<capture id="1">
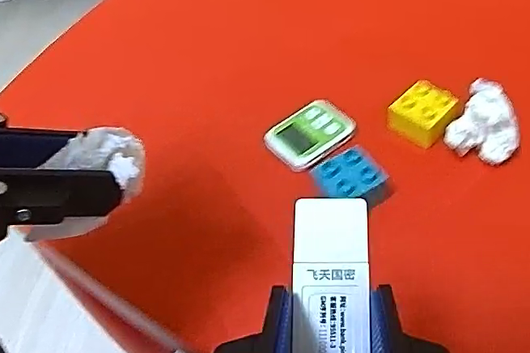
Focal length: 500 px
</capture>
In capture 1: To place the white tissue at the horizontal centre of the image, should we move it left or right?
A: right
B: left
B

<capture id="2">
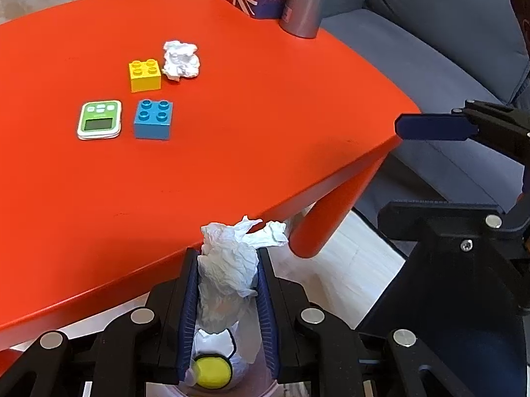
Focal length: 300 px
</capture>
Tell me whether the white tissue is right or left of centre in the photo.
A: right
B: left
B

